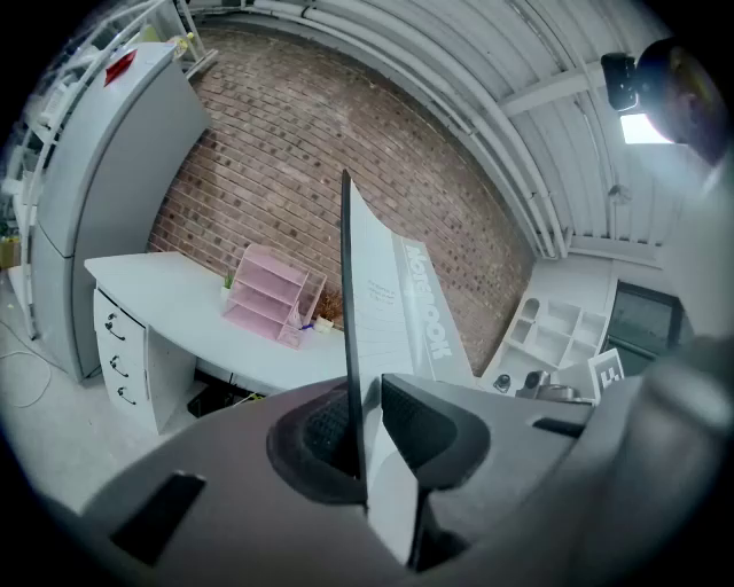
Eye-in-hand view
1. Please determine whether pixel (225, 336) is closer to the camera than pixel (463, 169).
yep
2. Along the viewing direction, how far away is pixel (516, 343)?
58.8 in
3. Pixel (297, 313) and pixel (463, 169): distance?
62.3 in
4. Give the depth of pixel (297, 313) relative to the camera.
28.1 in
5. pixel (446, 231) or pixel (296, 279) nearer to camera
pixel (296, 279)
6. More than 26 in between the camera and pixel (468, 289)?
yep
